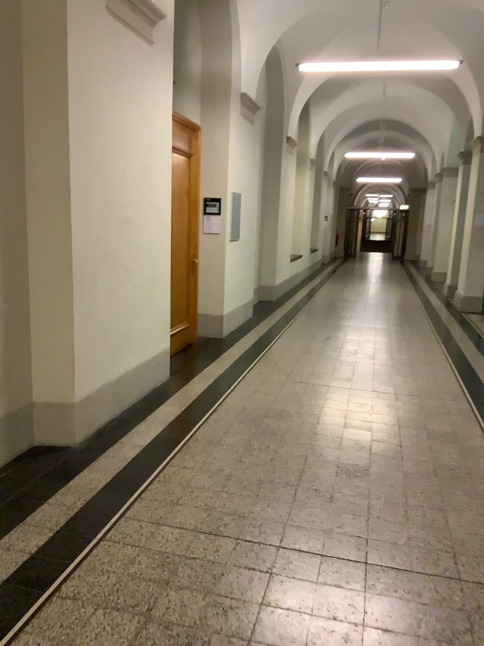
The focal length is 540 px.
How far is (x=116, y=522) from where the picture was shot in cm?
266

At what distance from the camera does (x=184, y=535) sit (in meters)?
2.60

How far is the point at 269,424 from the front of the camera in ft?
13.3

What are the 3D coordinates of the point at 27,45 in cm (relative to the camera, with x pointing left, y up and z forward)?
(120, 152, 303)

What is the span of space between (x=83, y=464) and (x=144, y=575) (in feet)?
3.77

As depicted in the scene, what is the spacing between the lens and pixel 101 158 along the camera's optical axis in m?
3.61

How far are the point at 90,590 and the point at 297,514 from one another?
1107 millimetres

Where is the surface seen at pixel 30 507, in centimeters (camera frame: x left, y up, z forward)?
(109, -99, 278)

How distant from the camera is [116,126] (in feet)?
12.4

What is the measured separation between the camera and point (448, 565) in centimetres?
245

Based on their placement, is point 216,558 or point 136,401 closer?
point 216,558

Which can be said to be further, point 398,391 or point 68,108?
point 398,391

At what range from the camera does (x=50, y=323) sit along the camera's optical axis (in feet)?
11.1

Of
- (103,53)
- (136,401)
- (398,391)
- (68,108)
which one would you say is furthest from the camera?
(398,391)

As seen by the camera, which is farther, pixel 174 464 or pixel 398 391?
pixel 398 391

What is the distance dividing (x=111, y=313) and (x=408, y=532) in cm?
244

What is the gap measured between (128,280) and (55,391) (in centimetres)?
109

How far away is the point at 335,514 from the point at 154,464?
1.15 metres

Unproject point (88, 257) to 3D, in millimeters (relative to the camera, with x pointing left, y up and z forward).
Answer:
(1013, 387, 3557)

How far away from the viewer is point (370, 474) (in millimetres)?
3297

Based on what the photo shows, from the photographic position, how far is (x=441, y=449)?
3688 mm

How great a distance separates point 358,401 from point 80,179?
283 centimetres

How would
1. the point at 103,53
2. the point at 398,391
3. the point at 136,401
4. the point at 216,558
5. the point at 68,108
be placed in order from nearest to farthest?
the point at 216,558, the point at 68,108, the point at 103,53, the point at 136,401, the point at 398,391
